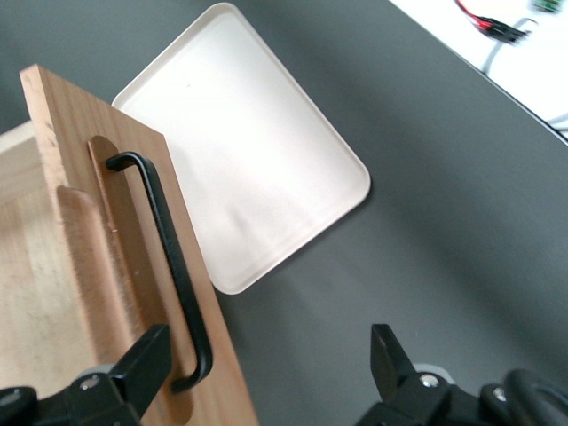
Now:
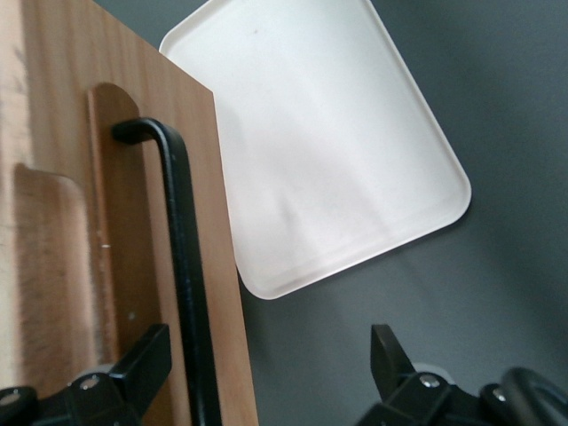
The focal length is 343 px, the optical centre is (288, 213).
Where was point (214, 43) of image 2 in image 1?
[157, 99]
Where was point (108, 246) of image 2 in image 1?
[116, 230]
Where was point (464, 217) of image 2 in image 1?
[369, 196]
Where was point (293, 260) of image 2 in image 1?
[250, 257]
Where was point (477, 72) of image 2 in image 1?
[357, 90]
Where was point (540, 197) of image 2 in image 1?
[417, 170]
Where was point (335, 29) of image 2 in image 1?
[249, 75]
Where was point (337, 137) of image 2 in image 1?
[266, 154]
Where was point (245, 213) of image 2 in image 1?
[205, 228]
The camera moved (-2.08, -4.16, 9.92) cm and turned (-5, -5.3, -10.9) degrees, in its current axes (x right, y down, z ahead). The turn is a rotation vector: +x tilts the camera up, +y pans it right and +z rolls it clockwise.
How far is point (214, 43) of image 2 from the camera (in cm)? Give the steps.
In image 1: (157, 99)
Lens distortion: small
With the camera's turn undone = (157, 99) rotated by (5, 5.3, 10.9) degrees = (215, 48)
Disparity in y = 48 − 43 = 5 px, too small to triangulate
Estimated depth ≈ 44.6 cm
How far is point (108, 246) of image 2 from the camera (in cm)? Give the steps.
In image 1: (116, 230)
Lens distortion: small
With the camera's turn undone = (116, 230) rotated by (5, 5.3, 10.9) degrees = (156, 171)
Disparity in y = 171 − 246 = -75 px
Pixels from centre = 171 − 213 = -42 px
Depth = (focal length × move down − pixels from centre × move ahead) / disparity = (343 × (-4.16) − (-42) × 9.92) / (-75) = (-1426.88 − (-416.64)) / (-75) = -1010.24 / (-75) = 13.5 cm
